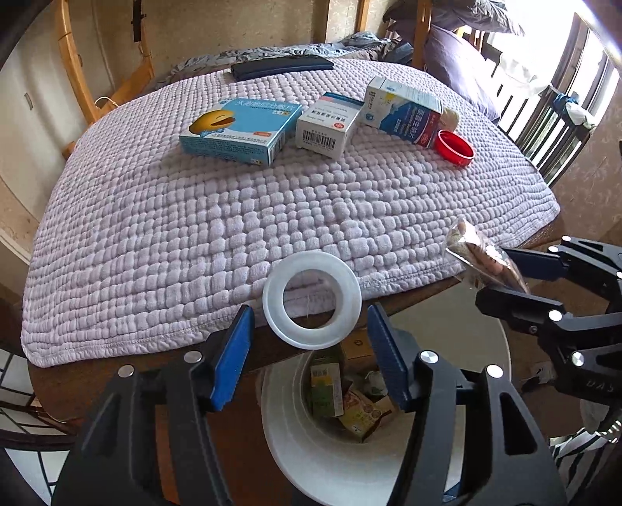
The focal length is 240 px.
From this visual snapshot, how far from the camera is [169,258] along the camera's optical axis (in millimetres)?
139

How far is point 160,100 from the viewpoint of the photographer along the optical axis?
0.256 meters

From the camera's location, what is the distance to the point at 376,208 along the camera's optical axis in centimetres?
16.5

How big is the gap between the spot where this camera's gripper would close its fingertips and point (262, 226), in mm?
65

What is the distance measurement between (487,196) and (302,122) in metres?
0.192

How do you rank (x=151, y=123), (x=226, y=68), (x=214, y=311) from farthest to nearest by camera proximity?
1. (x=226, y=68)
2. (x=151, y=123)
3. (x=214, y=311)

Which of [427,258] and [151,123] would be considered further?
[151,123]

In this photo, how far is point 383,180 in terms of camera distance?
0.180 meters

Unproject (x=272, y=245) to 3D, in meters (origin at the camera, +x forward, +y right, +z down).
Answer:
(0.147, -0.022, -0.006)

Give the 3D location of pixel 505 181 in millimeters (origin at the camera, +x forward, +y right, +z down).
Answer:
(205, 238, -88)

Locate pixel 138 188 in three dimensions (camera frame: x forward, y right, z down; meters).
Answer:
(0.167, -0.151, -0.058)

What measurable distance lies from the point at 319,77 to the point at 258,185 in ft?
0.814

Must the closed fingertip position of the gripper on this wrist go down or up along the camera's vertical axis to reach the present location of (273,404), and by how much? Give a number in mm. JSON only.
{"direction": "down", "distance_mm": 92}

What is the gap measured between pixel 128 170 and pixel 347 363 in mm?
387

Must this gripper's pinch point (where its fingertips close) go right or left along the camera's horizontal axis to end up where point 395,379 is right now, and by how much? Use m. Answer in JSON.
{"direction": "right", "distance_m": 0.031}

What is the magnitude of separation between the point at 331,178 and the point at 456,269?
11.5cm

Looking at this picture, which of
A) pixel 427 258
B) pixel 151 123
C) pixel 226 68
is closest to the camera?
pixel 427 258

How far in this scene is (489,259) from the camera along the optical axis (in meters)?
0.101

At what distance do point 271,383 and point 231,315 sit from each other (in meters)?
0.091

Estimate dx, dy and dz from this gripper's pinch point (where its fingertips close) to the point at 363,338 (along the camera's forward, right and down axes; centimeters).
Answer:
(23.3, 8.9, 10.1)

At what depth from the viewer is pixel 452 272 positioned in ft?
0.475

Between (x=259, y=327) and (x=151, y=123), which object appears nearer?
(x=259, y=327)

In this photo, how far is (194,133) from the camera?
169mm

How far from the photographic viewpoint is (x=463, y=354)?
0.250 meters

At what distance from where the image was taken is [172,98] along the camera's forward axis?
258 millimetres

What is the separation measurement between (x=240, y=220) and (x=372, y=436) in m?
0.378

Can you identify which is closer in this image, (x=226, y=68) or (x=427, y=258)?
(x=427, y=258)
